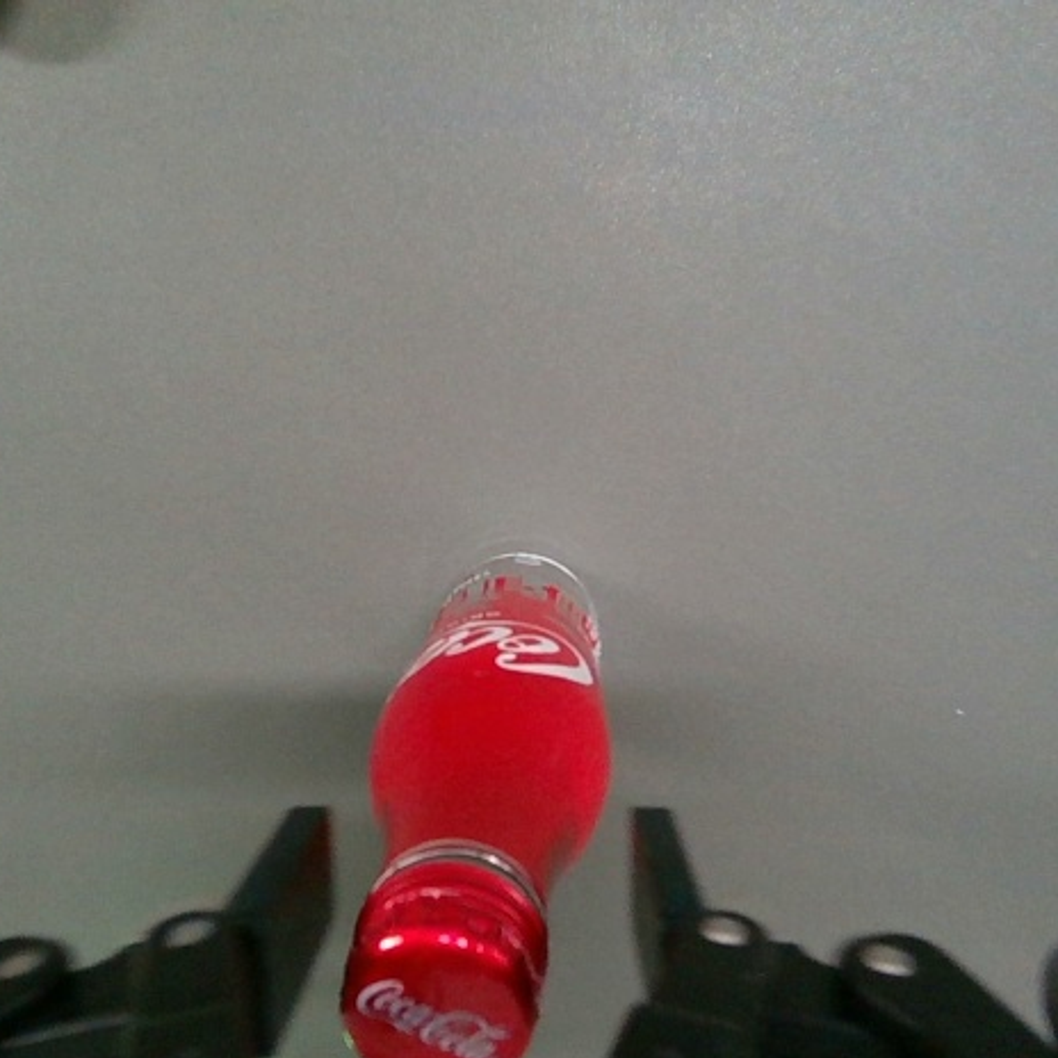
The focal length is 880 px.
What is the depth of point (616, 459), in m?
0.286
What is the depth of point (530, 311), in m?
0.278
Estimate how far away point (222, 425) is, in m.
0.287
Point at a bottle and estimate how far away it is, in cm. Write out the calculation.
Location: (491, 746)
Edge pixels: (372, 791), (578, 855)
Size in the image = sqrt((578 - 372)**2 + (855 - 791)**2) = 216 px
Actual size ~ 3.8 cm
Distance from the camera = focal length * actual size / size in the image = 880 * 3.8 / 216 = 15.5 cm
